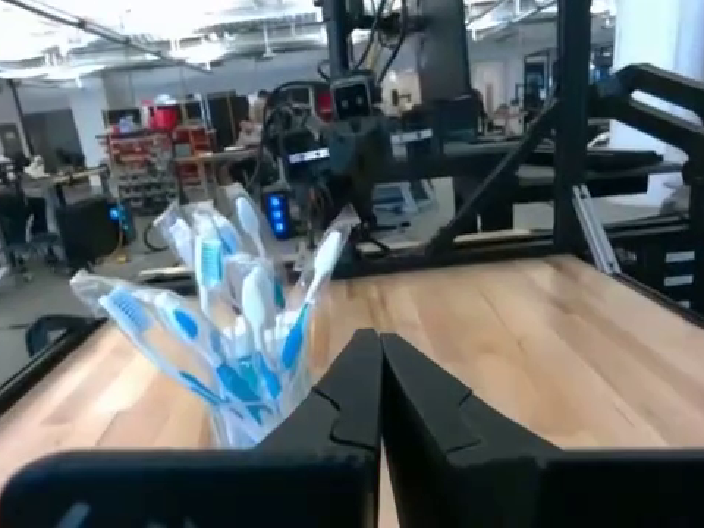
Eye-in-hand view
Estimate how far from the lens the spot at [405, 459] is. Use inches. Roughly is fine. ~3in
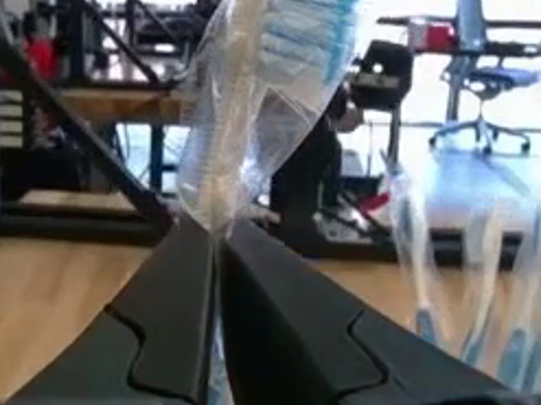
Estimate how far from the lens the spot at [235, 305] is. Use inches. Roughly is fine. ~4in
